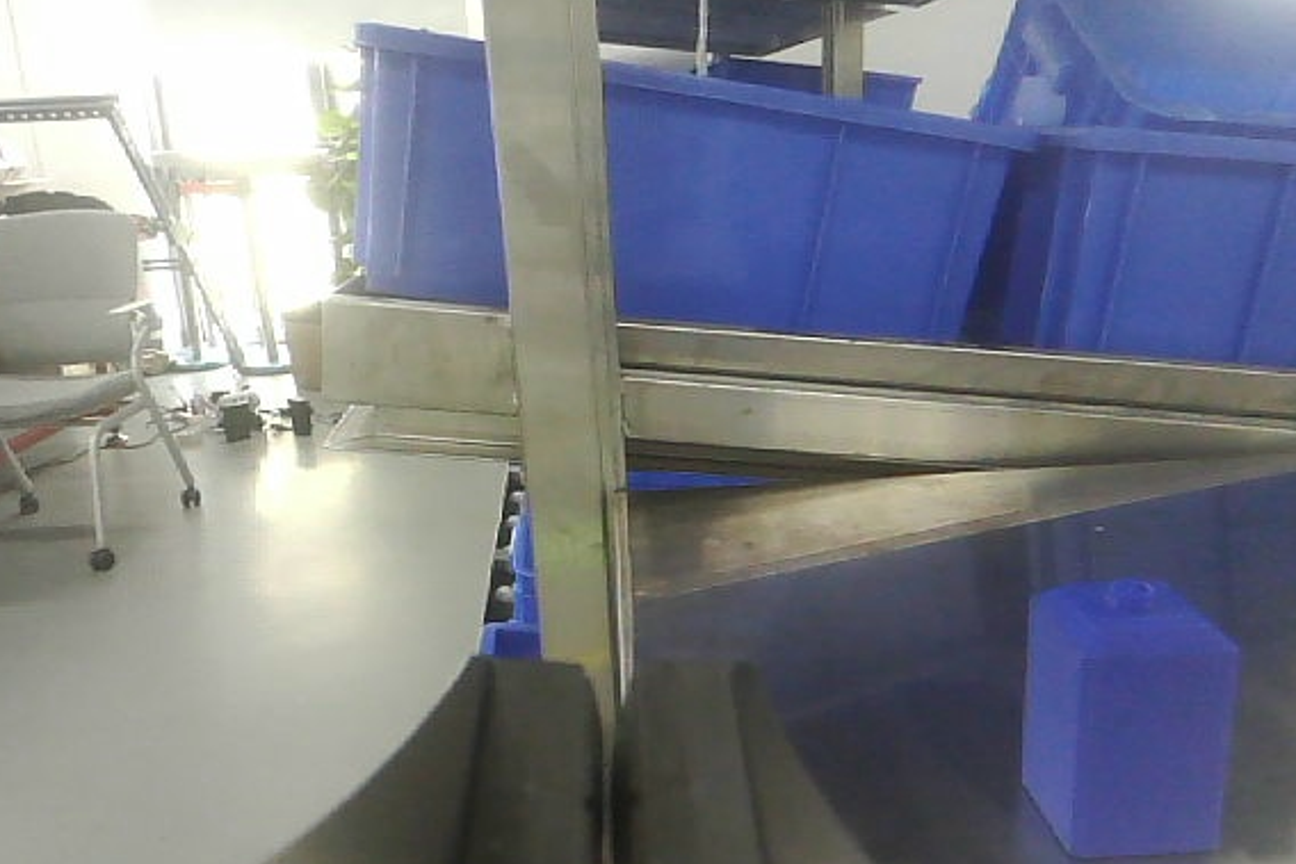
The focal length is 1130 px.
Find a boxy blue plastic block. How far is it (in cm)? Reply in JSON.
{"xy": [1100, 53], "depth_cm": 78.0}
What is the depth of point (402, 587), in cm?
244.6
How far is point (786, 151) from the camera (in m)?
0.771
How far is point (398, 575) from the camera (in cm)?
250.8
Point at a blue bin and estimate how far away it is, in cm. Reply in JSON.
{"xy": [1162, 242], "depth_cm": 75.2}
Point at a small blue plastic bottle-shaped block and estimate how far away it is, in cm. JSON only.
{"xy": [1132, 669], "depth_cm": 31.7}
